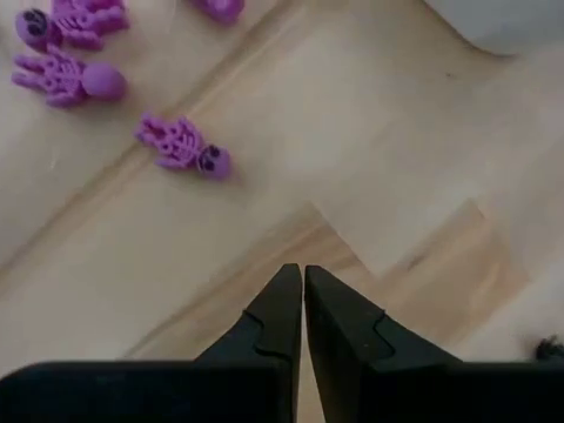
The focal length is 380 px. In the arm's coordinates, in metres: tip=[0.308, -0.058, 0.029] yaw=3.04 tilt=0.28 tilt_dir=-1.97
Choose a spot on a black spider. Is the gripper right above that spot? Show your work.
Black spider: pixel (551, 351)
Going straight down, the gripper lands at: (287, 257)
Gap right in the image ≈ 0.108 m
Gap up in the image ≈ -0.039 m
Image right, in the arm's axes = (cos(yaw), sin(yaw)) = (cos(3.04), sin(3.04)) = (-0.995, 0.101)
Image up, in the arm's axes = (-sin(yaw), cos(yaw)) = (-0.101, -0.995)
Move = gap right × image right + gap up × image up = 0.108 × (-0.995, 0.101) + (-0.039) × (-0.101, -0.995) = (-0.104, 0.050) m
Target = tip + move = (0.308, -0.058) + (-0.104, 0.050) = (0.204, -0.008) m
Length of the move = √((-0.104)² + 0.050²) = 0.115 m
Lined up (within 0.02 m)? 0.115 ≥ 0.02, so no
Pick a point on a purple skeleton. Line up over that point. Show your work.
Purple skeleton: pixel (175, 139)
Going straight down, the gripper lands at: (287, 257)
Gap right in the image ≈ -0.041 m
Gap up in the image ≈ 0.044 m
Image right, in the arm's axes = (cos(yaw), sin(yaw)) = (cos(3.04), sin(3.04)) = (-0.995, 0.101)
Image up, in the arm's axes = (-sin(yaw), cos(yaw)) = (-0.101, -0.995)
Move = gap right × image right + gap up × image up = -0.041 × (-0.995, 0.101) + 0.044 × (-0.101, -0.995) = (0.036, -0.048) m
Target = tip + move = (0.308, -0.058) + (0.036, -0.048) = (0.344, -0.106) m
Length of the move = √(0.036² + (-0.048)²) = 0.060 m
Lined up before the move (within 0.02 m)? 0.060 ≥ 0.02, so no
